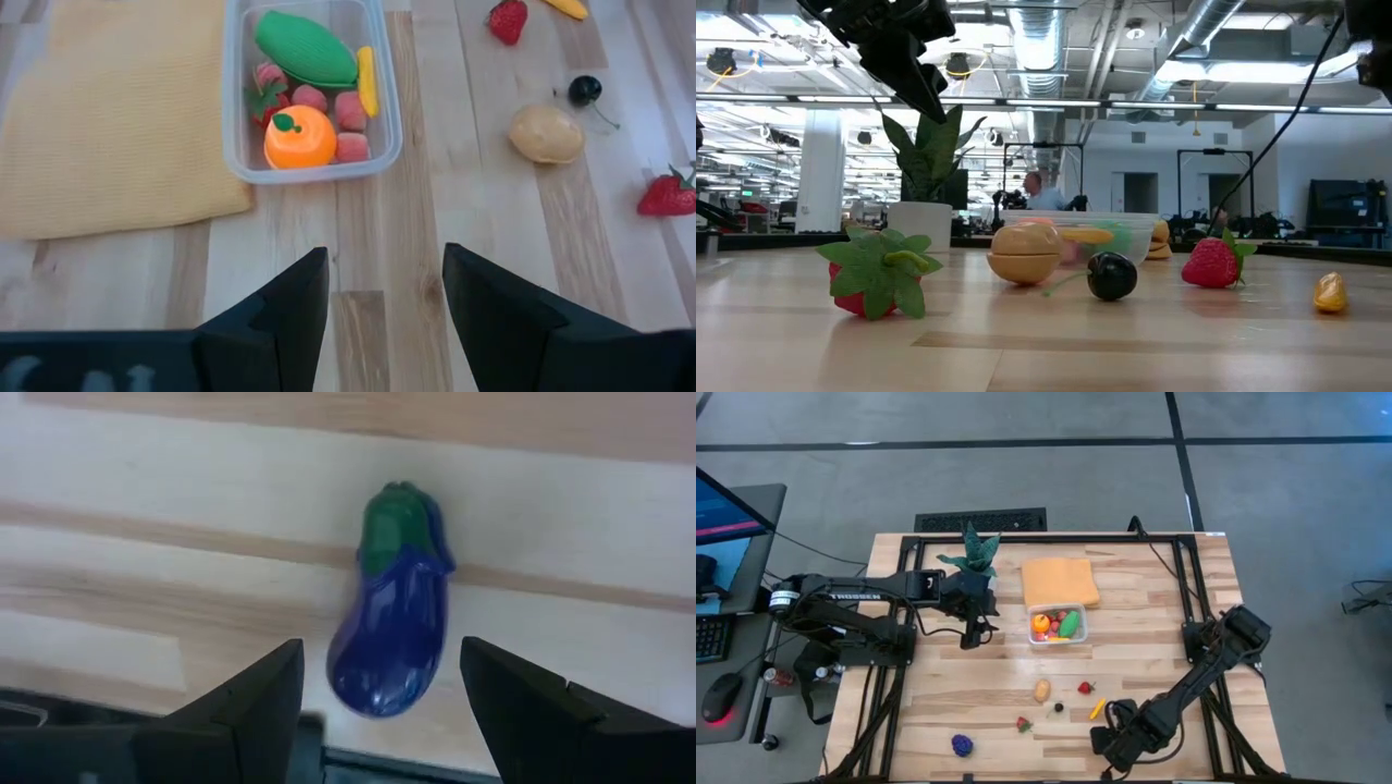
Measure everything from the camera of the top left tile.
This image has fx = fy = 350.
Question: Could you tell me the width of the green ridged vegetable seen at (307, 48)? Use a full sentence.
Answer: The estimated width of the green ridged vegetable seen at (307, 48) is 5 cm.

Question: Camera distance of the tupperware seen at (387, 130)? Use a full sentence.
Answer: Along the camera's viewing axis, the tupperware seen at (387, 130) is 25 cm out.

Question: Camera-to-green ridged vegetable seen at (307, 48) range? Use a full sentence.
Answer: The distance between the lens and the green ridged vegetable seen at (307, 48) is 28 cm.

